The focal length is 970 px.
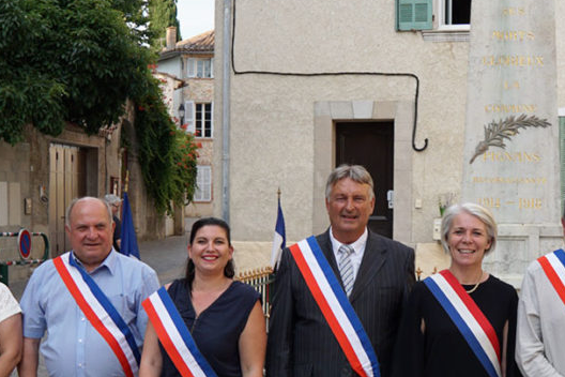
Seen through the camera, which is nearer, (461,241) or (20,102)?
(461,241)

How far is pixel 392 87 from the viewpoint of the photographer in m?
13.8

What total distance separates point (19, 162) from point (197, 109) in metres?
22.0

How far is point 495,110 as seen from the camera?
708cm

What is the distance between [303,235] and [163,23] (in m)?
31.1

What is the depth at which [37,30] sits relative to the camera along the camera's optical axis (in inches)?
714

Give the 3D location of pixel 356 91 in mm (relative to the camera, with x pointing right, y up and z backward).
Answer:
(1070, 1378, -13945)

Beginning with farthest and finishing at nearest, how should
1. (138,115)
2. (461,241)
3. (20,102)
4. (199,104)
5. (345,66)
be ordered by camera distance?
(199,104) > (138,115) > (20,102) > (345,66) > (461,241)

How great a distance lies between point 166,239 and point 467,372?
2736 centimetres

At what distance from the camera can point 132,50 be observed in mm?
19254

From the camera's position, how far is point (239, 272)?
13.9m

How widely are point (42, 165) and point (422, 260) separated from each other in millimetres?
10023

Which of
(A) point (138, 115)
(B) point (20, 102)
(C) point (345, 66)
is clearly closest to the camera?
(C) point (345, 66)

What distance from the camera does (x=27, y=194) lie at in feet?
65.4

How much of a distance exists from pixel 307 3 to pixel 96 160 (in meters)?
10.8

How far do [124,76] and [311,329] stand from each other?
1591cm

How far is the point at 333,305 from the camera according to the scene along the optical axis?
3819 mm

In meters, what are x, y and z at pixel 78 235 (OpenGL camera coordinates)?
(-0.84, -0.20, -4.17)

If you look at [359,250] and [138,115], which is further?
[138,115]

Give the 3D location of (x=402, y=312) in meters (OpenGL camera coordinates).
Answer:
(0.48, -0.49, -3.81)

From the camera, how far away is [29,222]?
65.1ft

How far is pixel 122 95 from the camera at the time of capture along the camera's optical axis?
64.9ft

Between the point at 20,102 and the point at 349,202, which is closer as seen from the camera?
the point at 349,202
